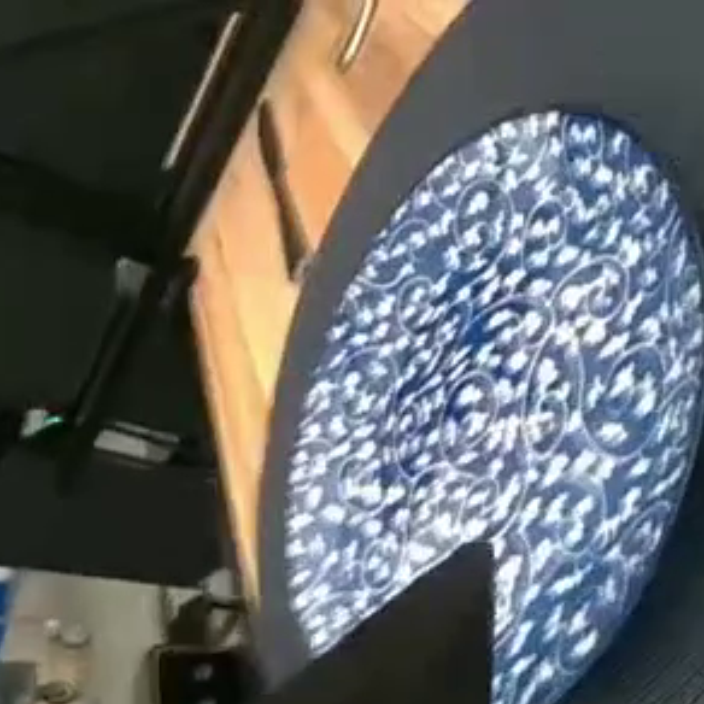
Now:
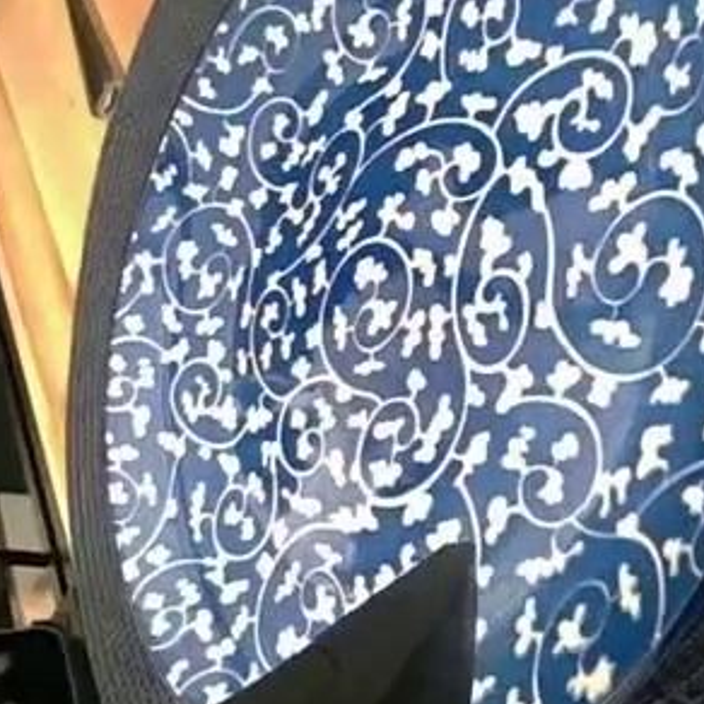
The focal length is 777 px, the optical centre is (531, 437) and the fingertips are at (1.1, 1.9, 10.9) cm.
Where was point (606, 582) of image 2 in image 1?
[601, 585]
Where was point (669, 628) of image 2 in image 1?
[631, 608]
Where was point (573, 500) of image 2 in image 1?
[588, 537]
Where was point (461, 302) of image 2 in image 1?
[527, 413]
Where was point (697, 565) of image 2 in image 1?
[644, 567]
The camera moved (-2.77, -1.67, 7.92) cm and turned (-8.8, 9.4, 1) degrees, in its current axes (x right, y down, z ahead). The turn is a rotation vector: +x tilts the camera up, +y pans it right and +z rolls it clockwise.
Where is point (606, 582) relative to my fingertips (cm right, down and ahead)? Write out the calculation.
Same point in image 1: (601, 585)
Lens distortion: small
Corrected for the turn = (601, 585) rotated by (8.8, -9.4, -1) degrees = (474, 463)
Disparity in x = 474 - 606 = -132 px
Pixels from centre = 474 - 531 = -57 px
Depth = (focal length * move right - pixels from centre * move ahead) / disparity = (777 * (-2.77) - (-57) * 7.92) / (-132) = (-2152.29 - (-451.44)) / (-132) = -1700.85 / (-132) = 12.9 cm
Right of the camera = (x - centre x) * depth / focal length = (606 - 531) * 12.9 / 777 = 1.2 cm
Down from the camera = (y - centre y) * depth / focal length = (582 - 437) * 12.9 / 777 = 2.4 cm
From the fingertips = (right, down, depth) - fingertips = (1.2, 2.4, 12.9) - (1.1, 1.9, 10.9) = (0.1, 0.5, 2.0) cm
Would closing now pinch that exact spot? no
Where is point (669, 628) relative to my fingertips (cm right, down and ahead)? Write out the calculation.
Same point in image 1: (631, 608)
Lens distortion: small
Corrected for the turn = (631, 608) rotated by (8.8, -9.4, -1) degrees = (504, 484)
Disparity in x = 504 - 669 = -165 px
Pixels from centre = 504 - 531 = -27 px
Depth = (focal length * move right - pixels from centre * move ahead) / disparity = (777 * (-2.77) - (-27) * 7.92) / (-165) = (-2152.29 - (-213.84)) / (-165) = -1938.45 / (-165) = 11.7 cm
Right of the camera = (x - centre x) * depth / focal length = (669 - 531) * 11.7 / 777 = 2.1 cm
Down from the camera = (y - centre y) * depth / focal length = (628 - 437) * 11.7 / 777 = 2.9 cm
From the fingertips = (right, down, depth) - fingertips = (2.1, 2.9, 11.7) - (1.1, 1.9, 10.9) = (1.0, 1.0, 0.8) cm
Would closing now pinch that exact spot? maybe
